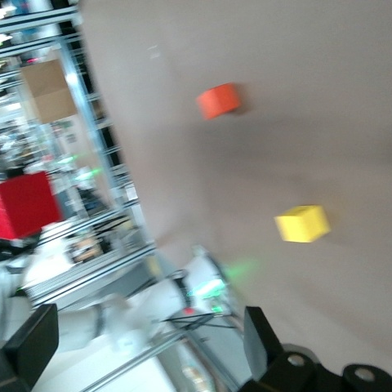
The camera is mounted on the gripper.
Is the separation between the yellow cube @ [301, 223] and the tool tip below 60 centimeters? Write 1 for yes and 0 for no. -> 1
